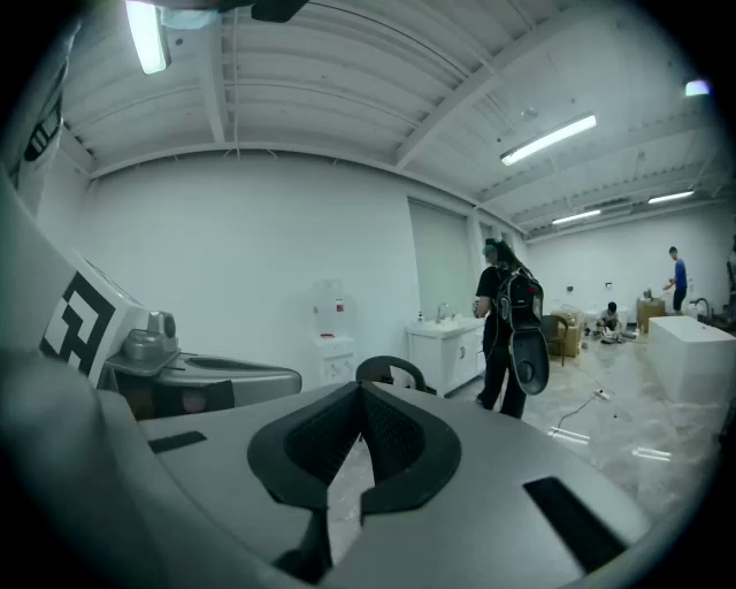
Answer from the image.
[request] How far from the camera would you say the surface at (311, 268) is in cm?
[reply] 149 cm from the camera.
[request] How far is the surface at (480, 259) to the surface at (496, 266) in cm?
[reply] Straight line: 162 cm.
[request] Tell me the distance from the camera to the surface at (306, 167). In cm, please.
[reply] Approximately 149 cm.
[request] camera to the surface at (480, 259) longer than camera to the surface at (399, 245)? (yes/no)
[reply] Yes
